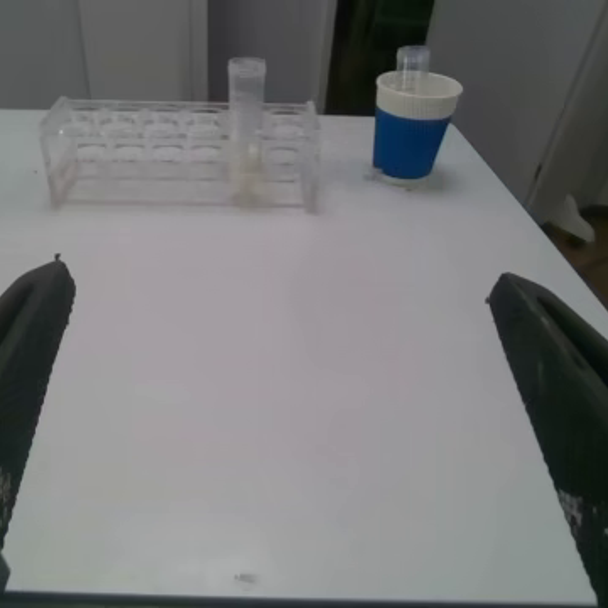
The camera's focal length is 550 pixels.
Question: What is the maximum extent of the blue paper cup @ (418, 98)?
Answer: Maybe 0.098 m.

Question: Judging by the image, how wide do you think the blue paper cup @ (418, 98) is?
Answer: Close to 0.063 m.

